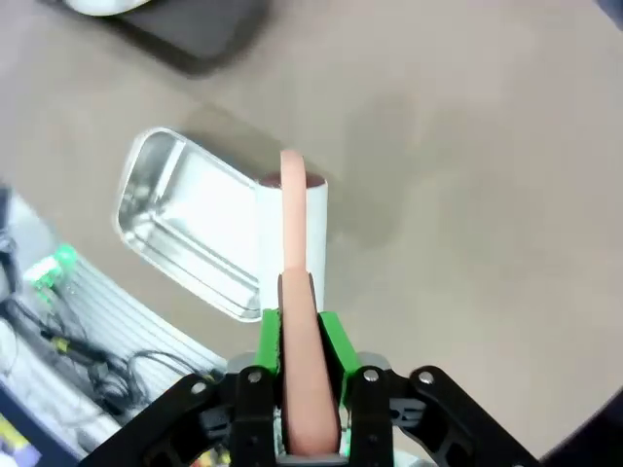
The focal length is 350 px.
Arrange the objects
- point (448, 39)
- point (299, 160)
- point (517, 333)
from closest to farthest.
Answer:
point (299, 160) → point (448, 39) → point (517, 333)

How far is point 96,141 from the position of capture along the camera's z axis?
35.6cm

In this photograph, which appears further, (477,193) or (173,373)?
(173,373)

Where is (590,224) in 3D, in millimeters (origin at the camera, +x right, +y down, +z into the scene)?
(288, -16, 285)

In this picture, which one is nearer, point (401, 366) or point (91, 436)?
point (401, 366)

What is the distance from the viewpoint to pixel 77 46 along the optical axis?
0.32 meters

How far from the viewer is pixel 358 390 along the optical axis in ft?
0.32

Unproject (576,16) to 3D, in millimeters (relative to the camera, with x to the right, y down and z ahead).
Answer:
(255, -216, 218)

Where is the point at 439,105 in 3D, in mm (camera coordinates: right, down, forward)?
(112, -118, 282)

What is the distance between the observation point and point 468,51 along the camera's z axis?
0.852ft

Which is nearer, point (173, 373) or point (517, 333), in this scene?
point (517, 333)

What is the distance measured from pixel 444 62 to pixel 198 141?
24.6 cm

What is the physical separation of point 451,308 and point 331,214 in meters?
0.16

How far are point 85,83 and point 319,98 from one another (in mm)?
288

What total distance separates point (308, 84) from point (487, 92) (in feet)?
0.53

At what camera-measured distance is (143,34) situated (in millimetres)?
293

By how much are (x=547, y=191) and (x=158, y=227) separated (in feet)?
1.32

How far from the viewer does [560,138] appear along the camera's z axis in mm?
267

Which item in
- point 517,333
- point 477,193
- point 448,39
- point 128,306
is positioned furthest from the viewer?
point 128,306

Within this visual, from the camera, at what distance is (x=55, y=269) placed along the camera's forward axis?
59.8 cm

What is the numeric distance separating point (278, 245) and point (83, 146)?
1.106 feet

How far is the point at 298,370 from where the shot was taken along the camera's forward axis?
0.379ft

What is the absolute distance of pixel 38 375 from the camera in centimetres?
74.1
